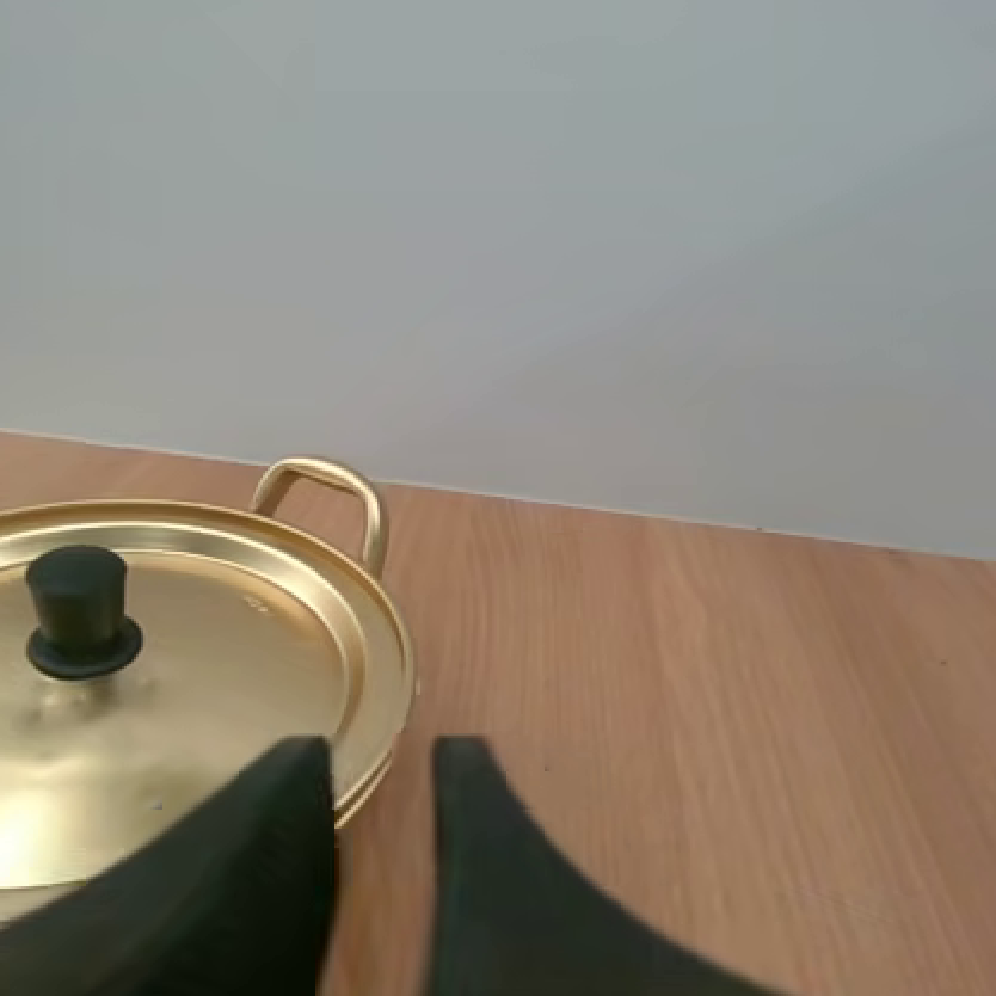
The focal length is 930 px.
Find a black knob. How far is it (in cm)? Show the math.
Pixel: (82, 638)
Edge pixels: (84, 545), (84, 677)
Apparent span = 677 - 545 = 132 px
True span: about 3.1 cm
Depth = focal length * true span / apparent span = 930 * 3.1 / 132 = 21.8 cm
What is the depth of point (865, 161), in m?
0.403
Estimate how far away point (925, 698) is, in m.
0.385
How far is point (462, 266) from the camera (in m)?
0.440
